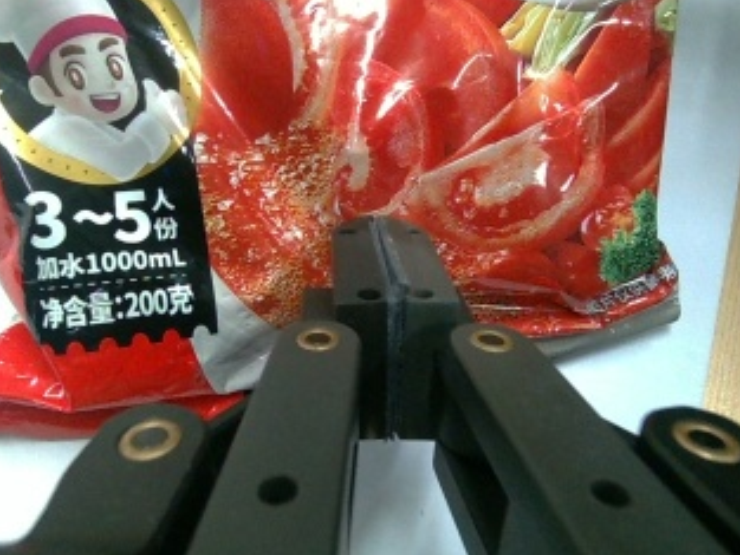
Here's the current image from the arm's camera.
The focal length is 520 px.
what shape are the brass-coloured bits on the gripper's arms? round, like little rings
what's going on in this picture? a black gripper with its jaws in front of a shiny food packet printed with tomatoes and a cartoon chef, on a white surface.
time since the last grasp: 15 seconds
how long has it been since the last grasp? 15 seconds
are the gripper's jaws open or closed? they're closed, with the tips pressed together.
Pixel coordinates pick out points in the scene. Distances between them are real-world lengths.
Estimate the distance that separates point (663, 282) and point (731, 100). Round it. 11 cm
